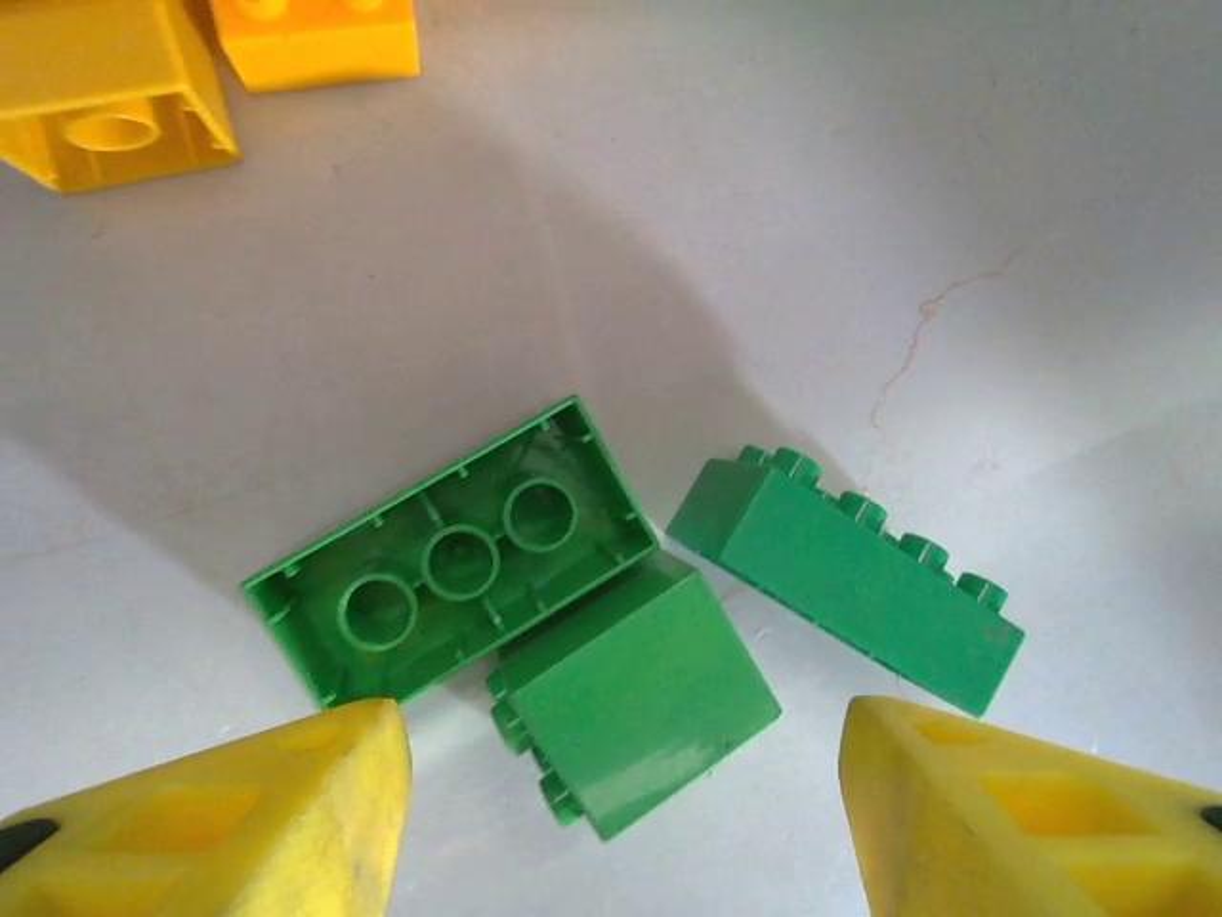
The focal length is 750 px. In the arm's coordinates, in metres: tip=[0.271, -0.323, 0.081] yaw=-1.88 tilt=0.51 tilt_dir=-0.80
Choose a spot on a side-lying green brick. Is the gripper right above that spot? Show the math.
Side-lying green brick: at (640, 717)
Going straight down, the gripper lands at: (577, 669)
Offset right in the image ≈ 0.011 m
Offset up in the image ≈ -0.009 m
Image right, in the arm's axes = (cos(yaw), sin(yaw)) = (cos(-1.88), sin(-1.88)) = (-0.304, -0.953)
Image up, in the arm's axes = (-sin(yaw), cos(yaw)) = (0.953, -0.304)
Move = offset right × image right + offset up × image up = 0.011 × (-0.304, -0.953) + (-0.009) × (0.953, -0.304) = (-0.012, -0.008) m
Goal = tip + move = (0.271, -0.323) + (-0.012, -0.008) = (0.259, -0.331) m
Length of the move = √((-0.012)² + (-0.008)²) = 0.014 m
Lined up (within 0.02 m)? 0.014 < 0.02, so yes
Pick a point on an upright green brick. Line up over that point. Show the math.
Upright green brick: at (850, 593)
Going straight down, the gripper lands at: (577, 669)
Offset right in the image ≈ 0.050 m
Offset up in the image ≈ 0.010 m
Image right, in the arm's axes = (cos(yaw), sin(yaw)) = (cos(-1.88), sin(-1.88)) = (-0.304, -0.953)
Image up, in the arm's axes = (-sin(yaw), cos(yaw)) = (0.953, -0.304)
Move = offset right × image right + offset up × image up = 0.050 × (-0.304, -0.953) + 0.010 × (0.953, -0.304) = (-0.006, -0.051) m
Goal = tip + move = (0.271, -0.323) + (-0.006, -0.051) = (0.265, -0.374) m
Length of the move = √((-0.006)² + (-0.051)²) = 0.051 m
Lined up before the move (within 0.02 m)? 0.051 ≥ 0.02, so no
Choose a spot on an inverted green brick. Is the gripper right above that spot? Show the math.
Inverted green brick: at (449, 574)
Going straight down, the gripper lands at: (577, 669)
Offset right in the image ≈ -0.019 m
Offset up in the image ≈ 0.015 m
Image right, in the arm's axes = (cos(yaw), sin(yaw)) = (cos(-1.88), sin(-1.88)) = (-0.304, -0.953)
Image up, in the arm's axes = (-sin(yaw), cos(yaw)) = (0.953, -0.304)
Move = offset right × image right + offset up × image up = -0.019 × (-0.304, -0.953) + 0.015 × (0.953, -0.304) = (0.020, 0.014) m
Goal = tip + move = (0.271, -0.323) + (0.020, 0.014) = (0.291, -0.309) m
Length of the move = √(0.020² + 0.014²) = 0.024 m
Lined up (within 0.02 m)? 0.024 ≥ 0.02, so no
